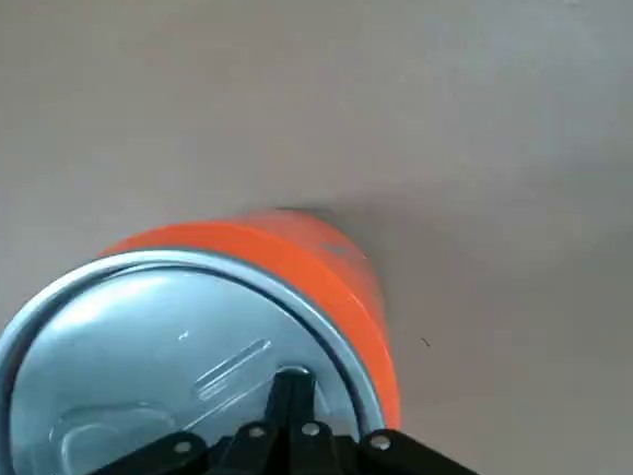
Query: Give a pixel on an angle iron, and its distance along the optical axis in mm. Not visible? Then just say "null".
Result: null
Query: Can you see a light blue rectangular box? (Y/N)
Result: N
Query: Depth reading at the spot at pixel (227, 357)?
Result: roughly 153 mm
